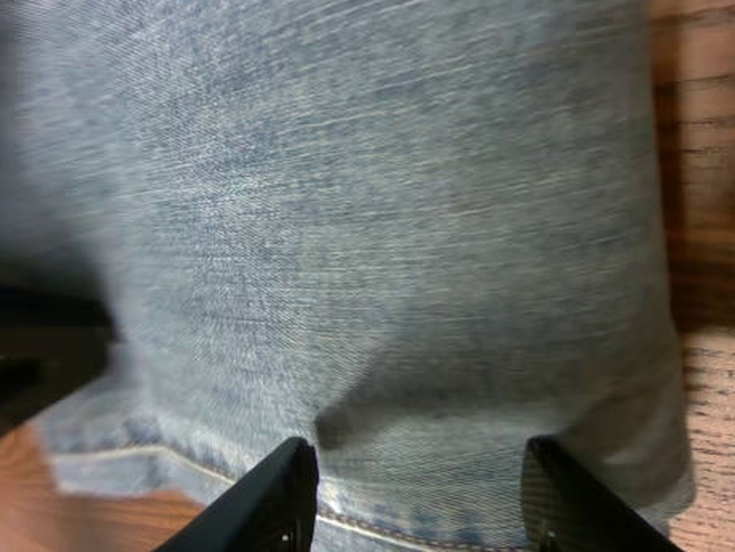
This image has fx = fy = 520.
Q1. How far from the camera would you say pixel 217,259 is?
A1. 0.132 metres.

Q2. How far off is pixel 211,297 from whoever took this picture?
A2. 0.138 metres.

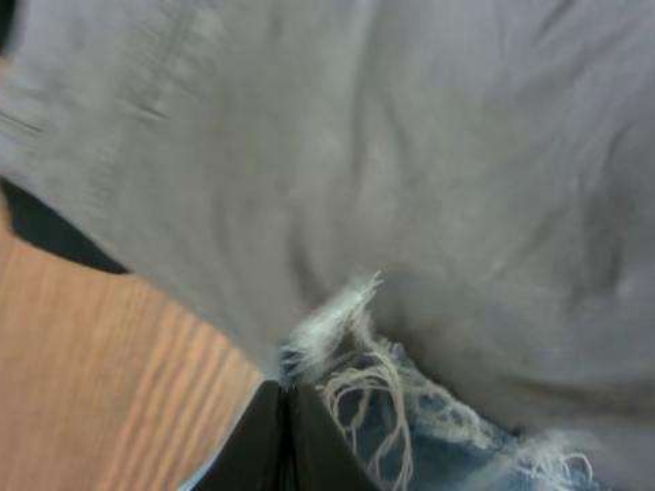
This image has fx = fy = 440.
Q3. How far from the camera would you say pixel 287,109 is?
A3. 0.165 metres.

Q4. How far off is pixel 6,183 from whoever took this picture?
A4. 0.233 metres.

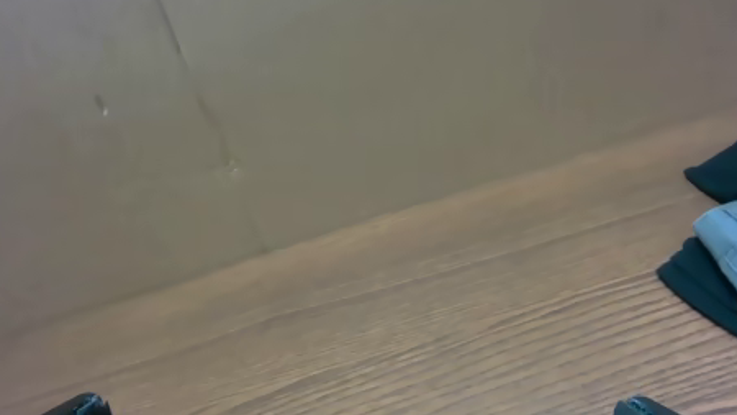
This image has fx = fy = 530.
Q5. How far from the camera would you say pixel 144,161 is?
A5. 0.593 metres.

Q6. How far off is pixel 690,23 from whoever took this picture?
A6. 0.596 metres.

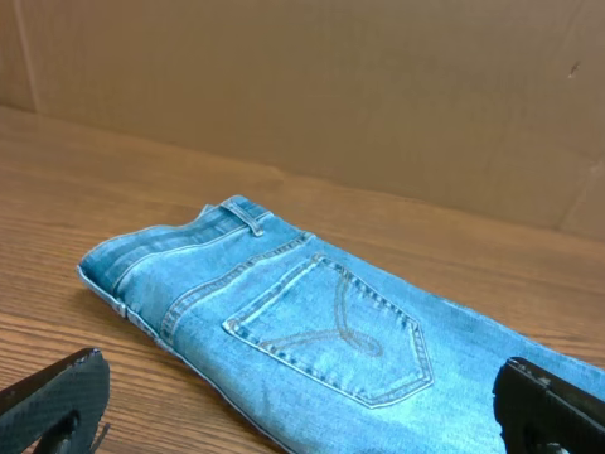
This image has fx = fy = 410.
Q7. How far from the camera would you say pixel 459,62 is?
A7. 0.511 metres.

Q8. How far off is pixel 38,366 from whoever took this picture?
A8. 0.259 metres.

